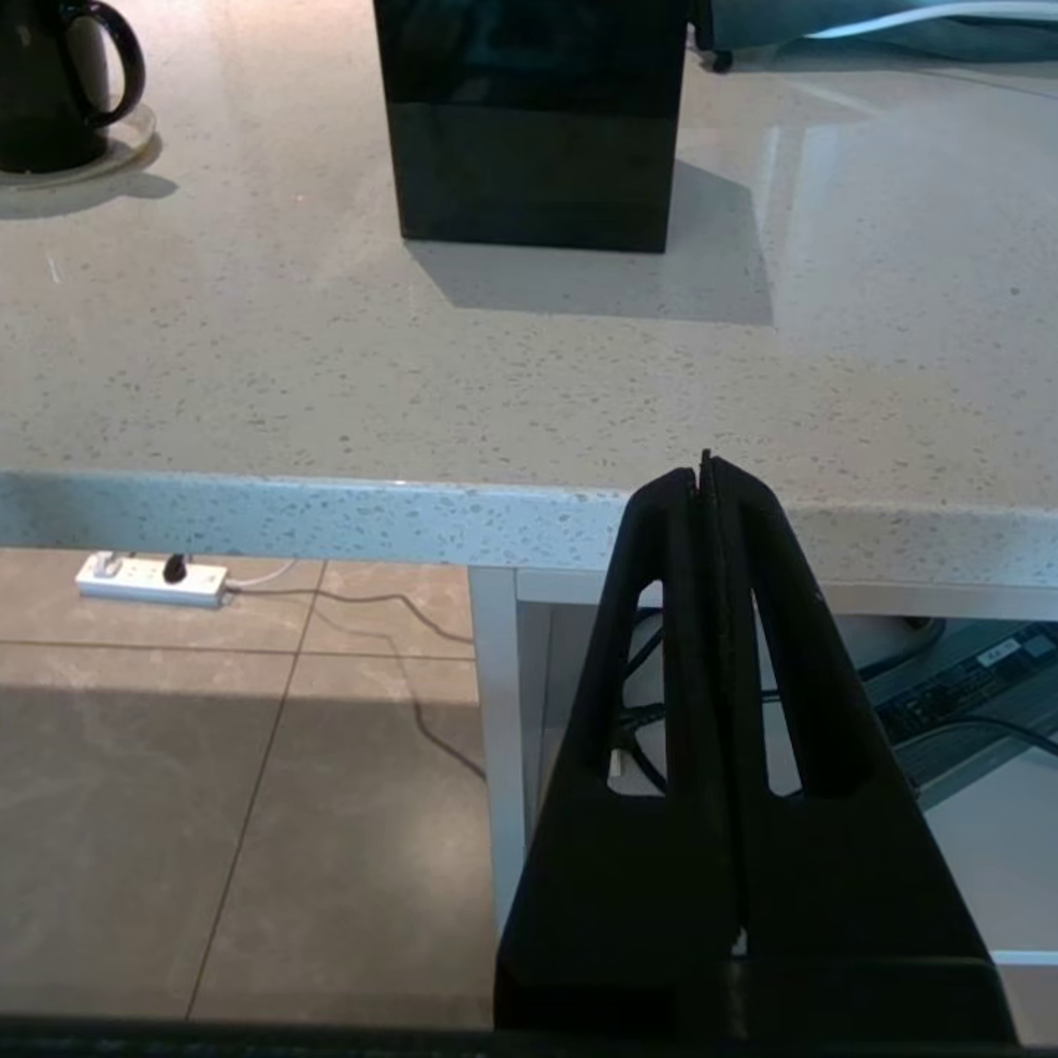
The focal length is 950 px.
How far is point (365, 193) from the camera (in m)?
0.484
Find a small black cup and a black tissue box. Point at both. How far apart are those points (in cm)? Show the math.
Small black cup: pixel (8, 75), depth ≈ 45.4 cm
Black tissue box: pixel (535, 116), depth ≈ 41.5 cm
Offset in the image plane ≈ 26.3 cm
Depth offset = 45.4 - 41.5 = 3.9 cm
Straight-line distance = sqrt(offset in the image plane^2 + depth offset^2) = sqrt(26.3^2 + 3.9^2) = 26.6 cm
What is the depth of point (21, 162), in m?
0.481
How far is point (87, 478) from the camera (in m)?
0.322
